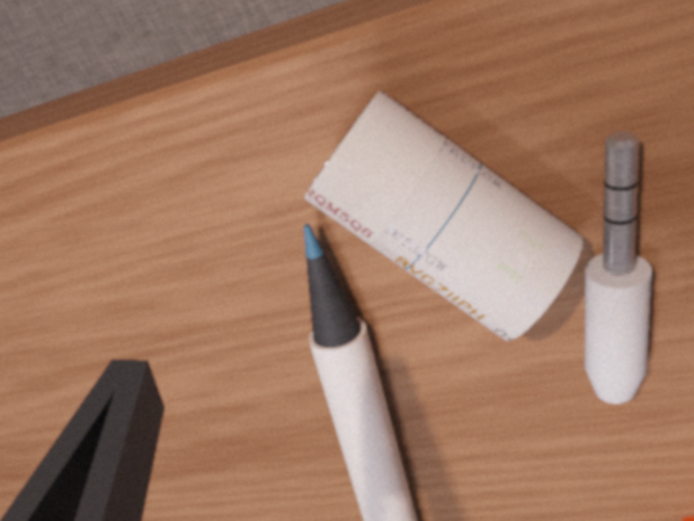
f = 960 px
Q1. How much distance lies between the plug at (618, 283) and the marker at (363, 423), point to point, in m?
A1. Around 0.075 m.

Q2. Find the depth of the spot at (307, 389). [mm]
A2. Around 250 mm.

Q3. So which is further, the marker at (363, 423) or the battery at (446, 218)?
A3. The marker.

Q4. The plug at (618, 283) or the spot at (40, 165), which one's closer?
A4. The plug at (618, 283).

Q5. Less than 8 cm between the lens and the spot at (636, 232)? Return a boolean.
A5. False

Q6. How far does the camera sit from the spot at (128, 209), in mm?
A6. Around 236 mm.

